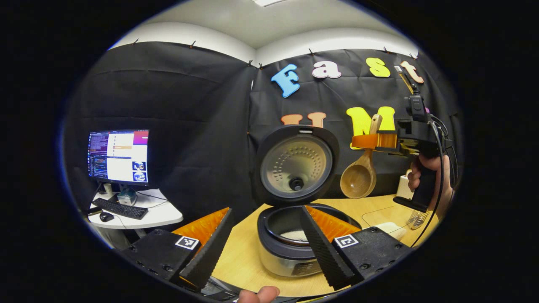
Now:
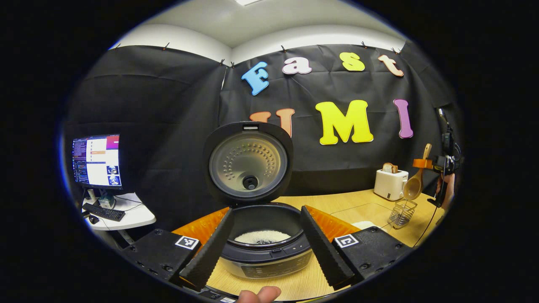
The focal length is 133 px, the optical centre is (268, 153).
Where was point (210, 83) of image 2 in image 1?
[239, 84]
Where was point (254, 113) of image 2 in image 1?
[286, 115]
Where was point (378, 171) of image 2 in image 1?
[401, 177]
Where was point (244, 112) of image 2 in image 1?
[276, 114]
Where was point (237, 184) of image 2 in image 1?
[283, 185]
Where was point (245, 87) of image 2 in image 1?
[275, 89]
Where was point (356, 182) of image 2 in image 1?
[384, 186]
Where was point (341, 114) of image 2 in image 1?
[371, 120]
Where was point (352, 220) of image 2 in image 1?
[376, 221]
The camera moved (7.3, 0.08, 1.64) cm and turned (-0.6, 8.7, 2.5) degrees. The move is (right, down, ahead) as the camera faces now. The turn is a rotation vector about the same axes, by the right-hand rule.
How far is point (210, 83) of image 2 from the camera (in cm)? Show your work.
In image 1: (239, 84)
Lens distortion: too large to triangulate
Estimated depth ≈ 88.5 cm
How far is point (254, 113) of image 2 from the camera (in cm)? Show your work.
In image 1: (286, 115)
Lens distortion: too large to triangulate
Estimated depth ≈ 90.0 cm
